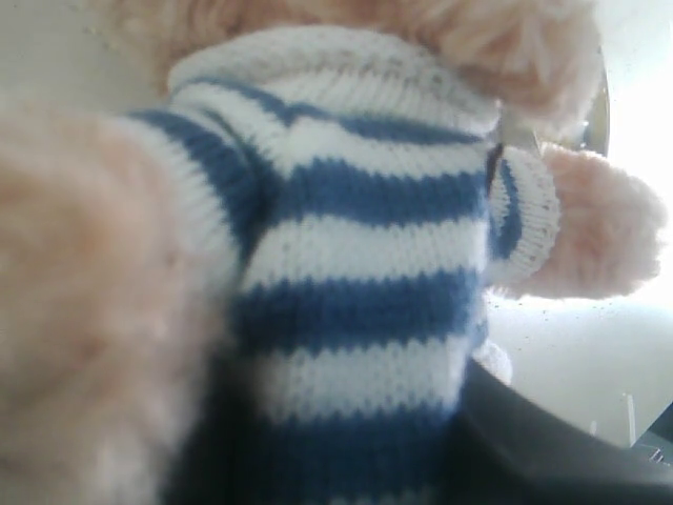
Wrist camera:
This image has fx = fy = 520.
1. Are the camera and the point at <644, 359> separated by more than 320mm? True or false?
True.
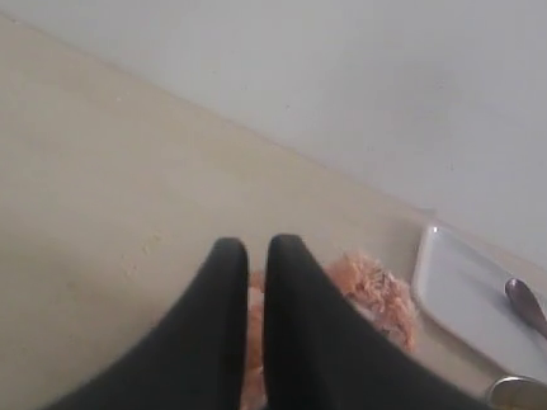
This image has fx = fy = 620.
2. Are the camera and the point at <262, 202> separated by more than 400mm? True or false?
True.
